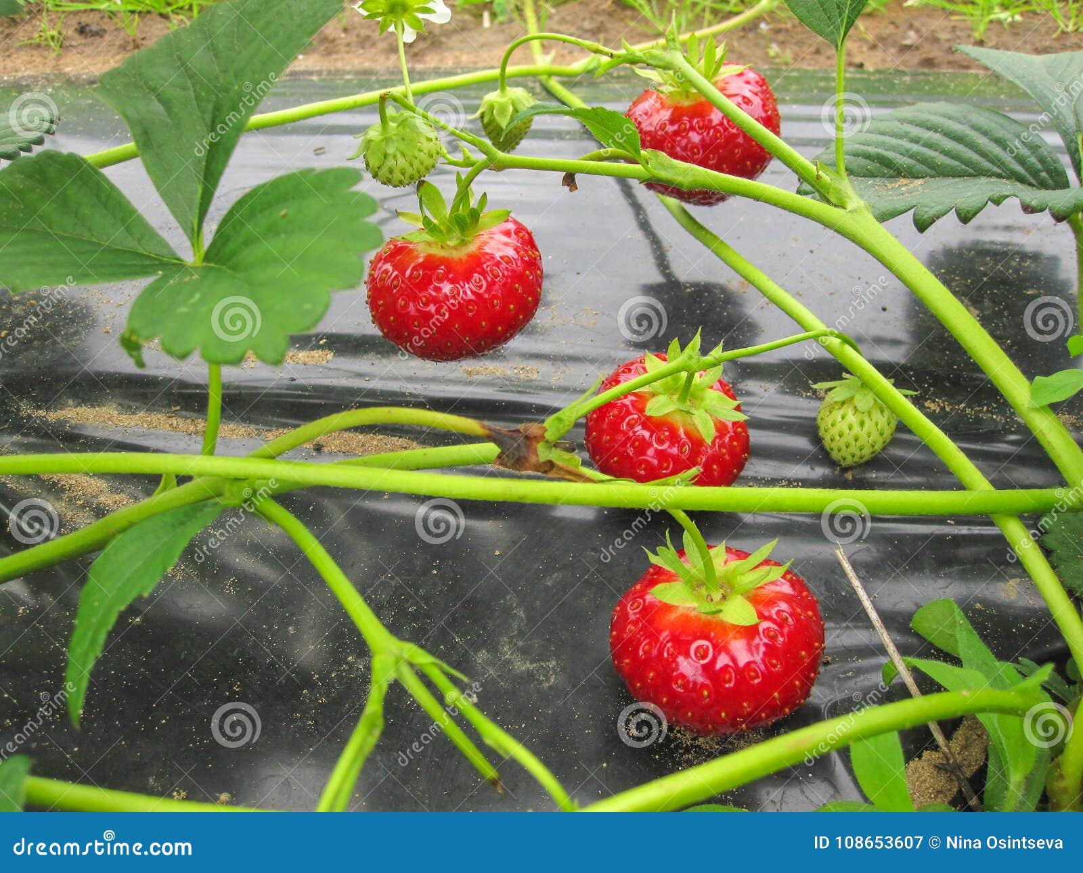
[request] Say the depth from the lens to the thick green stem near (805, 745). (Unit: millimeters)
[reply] About 196 mm.
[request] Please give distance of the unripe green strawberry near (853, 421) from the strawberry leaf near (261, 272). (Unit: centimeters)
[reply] ~14.8 cm
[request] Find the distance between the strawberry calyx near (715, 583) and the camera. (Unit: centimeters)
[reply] About 24.0 cm from the camera.
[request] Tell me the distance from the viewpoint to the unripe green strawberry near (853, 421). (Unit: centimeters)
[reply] Roughly 30.0 cm.
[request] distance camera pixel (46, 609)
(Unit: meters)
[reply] Around 0.280 m.
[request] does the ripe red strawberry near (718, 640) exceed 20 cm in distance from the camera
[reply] yes
